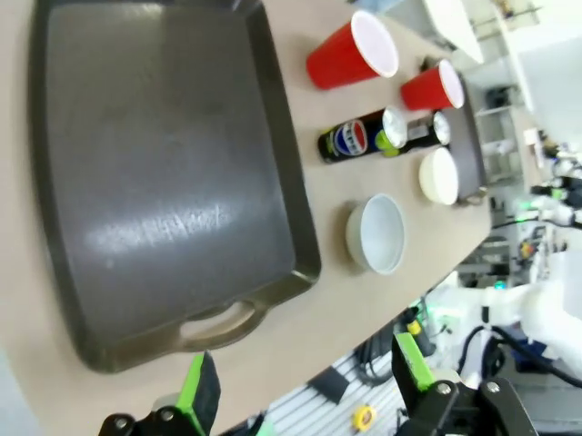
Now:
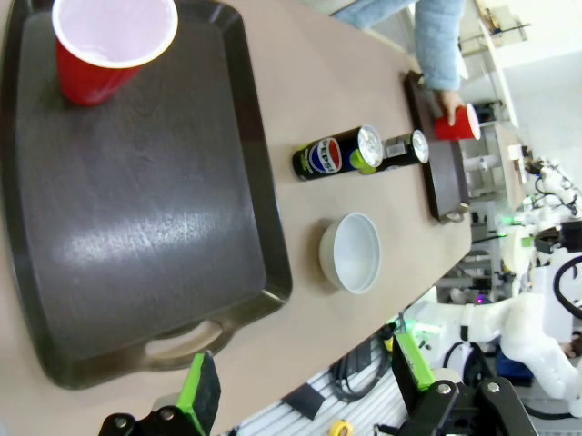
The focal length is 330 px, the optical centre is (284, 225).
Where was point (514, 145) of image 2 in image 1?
[530, 130]
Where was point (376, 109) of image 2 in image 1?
[396, 93]
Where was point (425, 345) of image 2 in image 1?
[446, 329]
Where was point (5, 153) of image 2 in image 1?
[36, 140]
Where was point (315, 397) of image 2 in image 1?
[340, 381]
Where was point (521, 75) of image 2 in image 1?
[535, 60]
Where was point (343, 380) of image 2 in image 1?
[367, 363]
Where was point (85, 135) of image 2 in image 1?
[116, 121]
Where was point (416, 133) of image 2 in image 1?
[436, 115]
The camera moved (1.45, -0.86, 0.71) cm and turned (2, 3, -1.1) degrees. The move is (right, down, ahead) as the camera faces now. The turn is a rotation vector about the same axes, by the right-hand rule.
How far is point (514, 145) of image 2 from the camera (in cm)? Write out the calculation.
In image 1: (530, 130)
Lens distortion: too large to triangulate
Estimated depth ≈ 195.5 cm
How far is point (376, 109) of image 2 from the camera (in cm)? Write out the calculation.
In image 1: (396, 93)
Lens distortion: too large to triangulate
Estimated depth ≈ 61.6 cm
